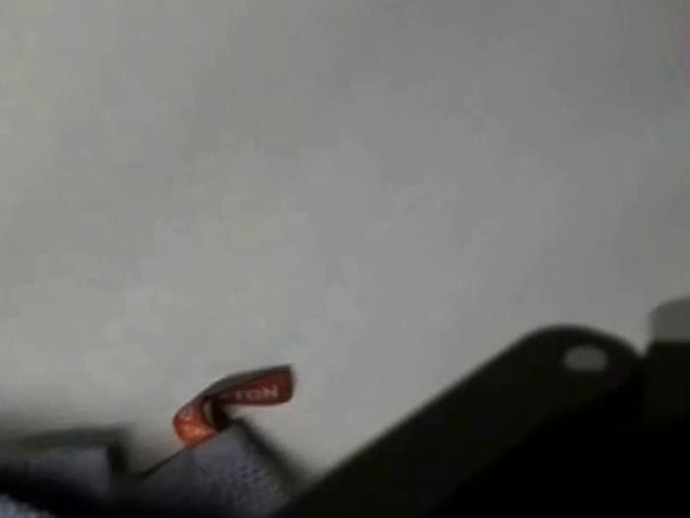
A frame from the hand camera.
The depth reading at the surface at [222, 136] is 29.5cm.
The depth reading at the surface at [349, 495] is 10.6cm.
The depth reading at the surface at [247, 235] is 31.2cm.
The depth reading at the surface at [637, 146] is 29.0cm.
